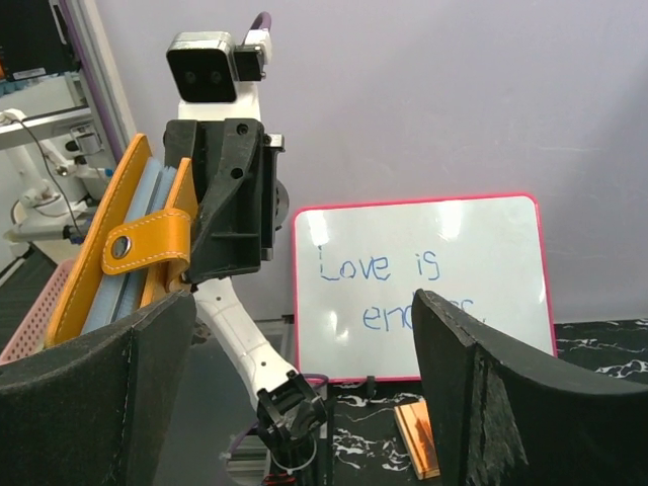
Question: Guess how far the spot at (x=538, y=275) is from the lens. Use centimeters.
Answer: About 71.1 cm.

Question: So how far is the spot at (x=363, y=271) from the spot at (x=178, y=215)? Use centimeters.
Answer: Looks like 59.2 cm.

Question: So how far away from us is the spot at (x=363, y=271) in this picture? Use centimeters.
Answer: Estimated at 74.7 cm.

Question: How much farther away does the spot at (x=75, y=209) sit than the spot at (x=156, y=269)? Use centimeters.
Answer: Just about 116.0 cm.

